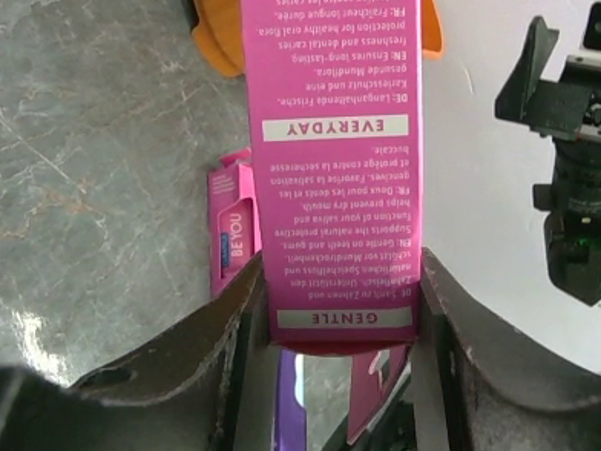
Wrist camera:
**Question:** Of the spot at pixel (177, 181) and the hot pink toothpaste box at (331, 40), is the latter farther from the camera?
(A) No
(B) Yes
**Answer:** (A) No

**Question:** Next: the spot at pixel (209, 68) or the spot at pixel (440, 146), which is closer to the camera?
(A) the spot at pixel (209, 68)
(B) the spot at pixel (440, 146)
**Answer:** (A) the spot at pixel (209, 68)

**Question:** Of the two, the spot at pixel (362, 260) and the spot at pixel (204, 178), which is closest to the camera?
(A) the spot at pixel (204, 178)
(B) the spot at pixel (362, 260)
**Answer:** (B) the spot at pixel (362, 260)

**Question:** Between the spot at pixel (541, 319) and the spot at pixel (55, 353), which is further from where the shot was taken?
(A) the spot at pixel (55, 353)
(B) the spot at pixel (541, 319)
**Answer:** (B) the spot at pixel (541, 319)

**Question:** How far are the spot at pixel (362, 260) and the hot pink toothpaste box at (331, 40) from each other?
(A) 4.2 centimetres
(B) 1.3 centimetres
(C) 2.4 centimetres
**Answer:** (A) 4.2 centimetres

